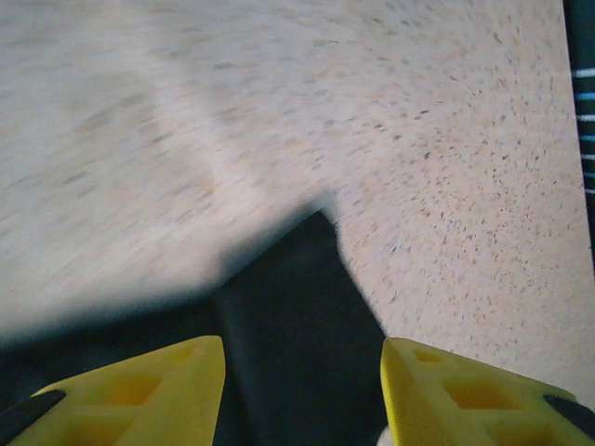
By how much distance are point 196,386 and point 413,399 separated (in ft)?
0.140

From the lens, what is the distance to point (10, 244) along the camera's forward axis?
13.9cm

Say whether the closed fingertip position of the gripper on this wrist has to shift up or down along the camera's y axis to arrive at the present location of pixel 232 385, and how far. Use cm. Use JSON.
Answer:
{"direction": "down", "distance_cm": 5.6}

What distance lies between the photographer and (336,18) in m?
0.172

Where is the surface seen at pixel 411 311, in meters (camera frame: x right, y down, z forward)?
(0.080, 0.063, 0.254)

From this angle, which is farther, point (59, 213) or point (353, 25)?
point (353, 25)

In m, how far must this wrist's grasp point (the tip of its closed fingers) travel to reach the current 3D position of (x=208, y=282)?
0.098

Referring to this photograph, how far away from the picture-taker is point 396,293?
24.2 cm

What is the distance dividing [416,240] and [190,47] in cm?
17.2

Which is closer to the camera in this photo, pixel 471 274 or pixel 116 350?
pixel 116 350

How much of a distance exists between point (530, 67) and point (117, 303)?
0.287 metres

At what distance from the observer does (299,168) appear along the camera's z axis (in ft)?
0.607

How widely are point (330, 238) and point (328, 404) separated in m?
0.113

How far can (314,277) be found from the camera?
207mm

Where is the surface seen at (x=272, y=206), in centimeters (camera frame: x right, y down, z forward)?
(-1.2, -0.8, 18.4)

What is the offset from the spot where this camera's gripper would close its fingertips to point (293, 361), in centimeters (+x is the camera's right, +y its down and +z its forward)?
(-0.4, 4.9, 12.2)

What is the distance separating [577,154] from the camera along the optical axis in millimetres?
293

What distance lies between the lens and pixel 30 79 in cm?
12.8

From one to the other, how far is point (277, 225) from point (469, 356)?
0.223 m

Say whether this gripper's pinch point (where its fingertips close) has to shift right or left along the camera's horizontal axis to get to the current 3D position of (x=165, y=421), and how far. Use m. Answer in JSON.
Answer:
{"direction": "left", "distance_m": 0.022}

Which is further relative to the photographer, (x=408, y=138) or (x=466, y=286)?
(x=466, y=286)

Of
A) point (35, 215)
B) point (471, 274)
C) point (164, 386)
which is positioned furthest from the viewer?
point (471, 274)

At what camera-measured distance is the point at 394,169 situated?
0.212m

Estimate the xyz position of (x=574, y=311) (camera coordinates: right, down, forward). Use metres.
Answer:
(0.284, 0.092, 0.368)

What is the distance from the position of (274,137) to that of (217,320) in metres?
0.097

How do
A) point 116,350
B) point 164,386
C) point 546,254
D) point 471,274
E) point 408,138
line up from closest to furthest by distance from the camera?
point 164,386, point 116,350, point 408,138, point 471,274, point 546,254

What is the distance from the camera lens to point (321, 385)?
229 mm
